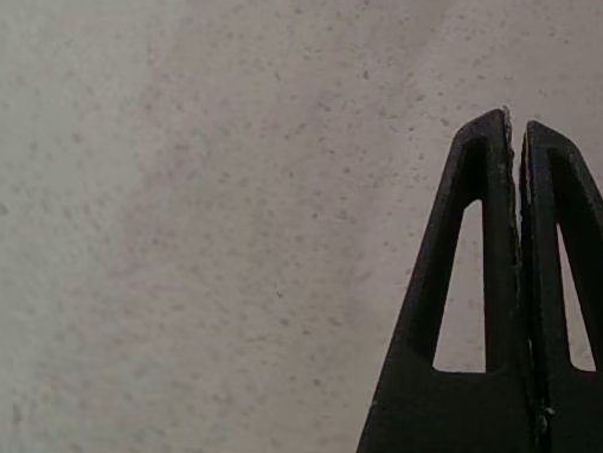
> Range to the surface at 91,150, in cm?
38.1 centimeters, roughly.
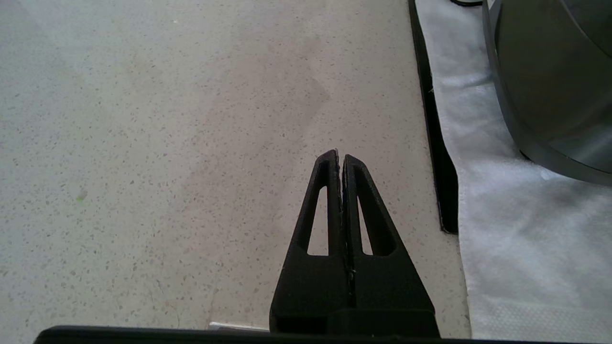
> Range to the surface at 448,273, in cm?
29.3 centimeters, roughly.
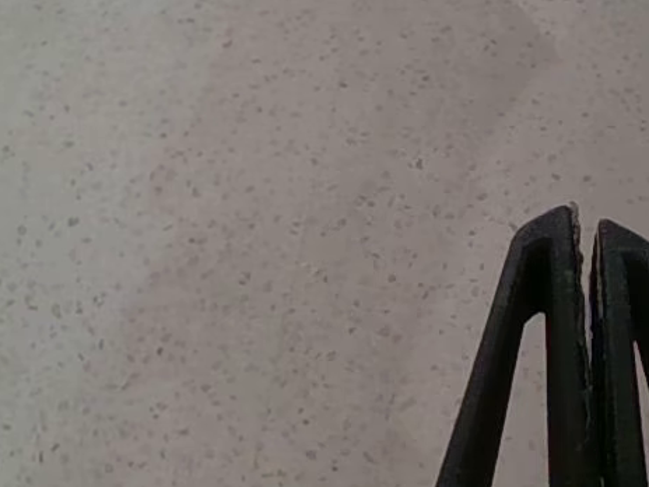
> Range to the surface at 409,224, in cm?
36.2 centimeters, roughly.
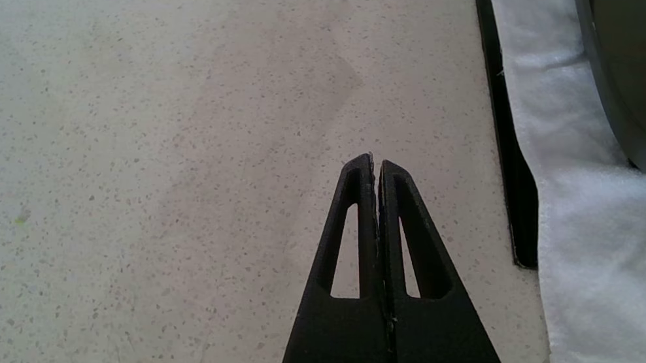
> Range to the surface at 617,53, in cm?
29.2 centimeters, roughly.
